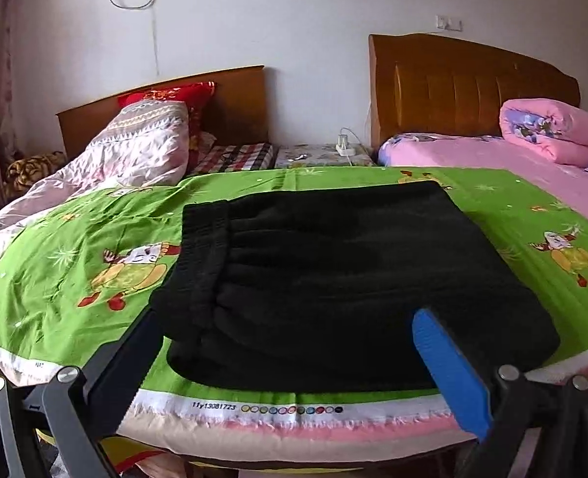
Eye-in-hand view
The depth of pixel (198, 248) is 24.9 cm.
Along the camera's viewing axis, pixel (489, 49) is 133.1 cm out.
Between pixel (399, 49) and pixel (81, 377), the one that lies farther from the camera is pixel (399, 49).
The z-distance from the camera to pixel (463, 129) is 147.6 cm.
